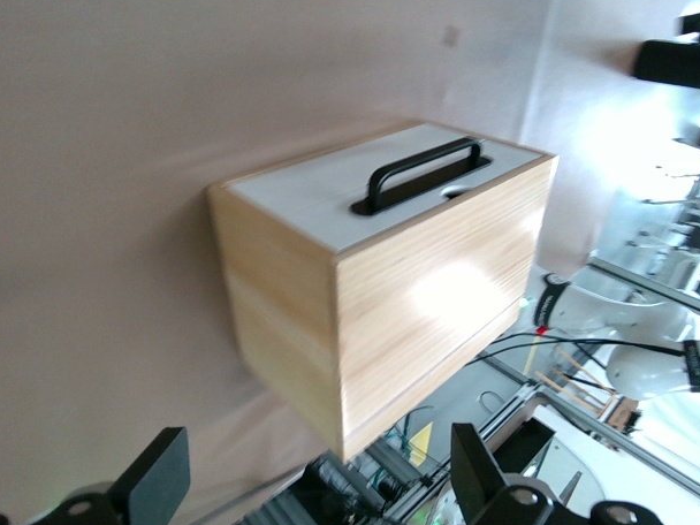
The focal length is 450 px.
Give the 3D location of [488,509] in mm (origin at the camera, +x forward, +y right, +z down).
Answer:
(101, 32, 57)

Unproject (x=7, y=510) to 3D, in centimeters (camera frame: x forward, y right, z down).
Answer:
(45.3, -35.1, 25.4)

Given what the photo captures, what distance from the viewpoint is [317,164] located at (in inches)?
20.47

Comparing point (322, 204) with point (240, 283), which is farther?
point (240, 283)

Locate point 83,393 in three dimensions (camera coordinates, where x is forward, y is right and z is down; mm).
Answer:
(460, -278, 136)

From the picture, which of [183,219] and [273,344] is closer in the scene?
[183,219]

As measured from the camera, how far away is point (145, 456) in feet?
0.42

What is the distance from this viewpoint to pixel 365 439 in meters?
0.48

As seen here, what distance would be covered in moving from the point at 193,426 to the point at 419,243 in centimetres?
40.4

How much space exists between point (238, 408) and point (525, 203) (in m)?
0.47

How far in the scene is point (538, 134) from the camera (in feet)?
3.04

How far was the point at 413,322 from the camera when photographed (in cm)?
45.4

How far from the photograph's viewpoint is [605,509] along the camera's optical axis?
0.10 metres

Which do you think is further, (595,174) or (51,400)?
(595,174)

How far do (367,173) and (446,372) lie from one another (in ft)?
0.89

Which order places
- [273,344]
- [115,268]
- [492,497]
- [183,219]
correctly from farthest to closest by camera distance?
[273,344], [183,219], [115,268], [492,497]

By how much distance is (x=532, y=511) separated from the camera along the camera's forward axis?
9.8cm

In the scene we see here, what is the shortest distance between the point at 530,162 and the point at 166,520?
0.50m

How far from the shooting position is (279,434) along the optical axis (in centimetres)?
72.7

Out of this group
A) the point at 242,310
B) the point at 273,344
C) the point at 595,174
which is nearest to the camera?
the point at 273,344

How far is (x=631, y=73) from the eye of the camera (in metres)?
1.15

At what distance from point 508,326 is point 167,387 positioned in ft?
1.57

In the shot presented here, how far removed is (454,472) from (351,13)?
0.50 metres
